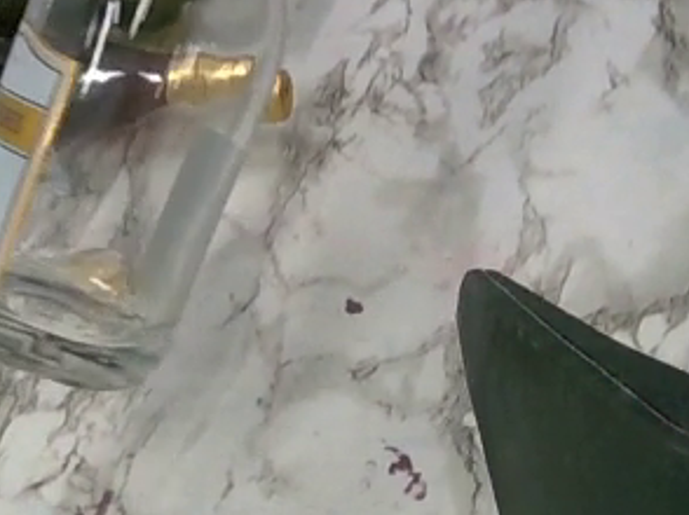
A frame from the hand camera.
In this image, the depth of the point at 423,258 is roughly 43.5 centimetres.
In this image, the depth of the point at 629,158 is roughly 44.5 centimetres.
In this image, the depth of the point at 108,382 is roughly 31.0 centimetres.
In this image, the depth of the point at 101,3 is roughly 26.5 centimetres.
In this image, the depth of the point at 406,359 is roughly 40.5 centimetres.
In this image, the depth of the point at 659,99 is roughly 46.2 centimetres.
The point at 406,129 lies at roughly 48.6 centimetres from the camera.
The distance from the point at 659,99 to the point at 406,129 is 12.3 centimetres.
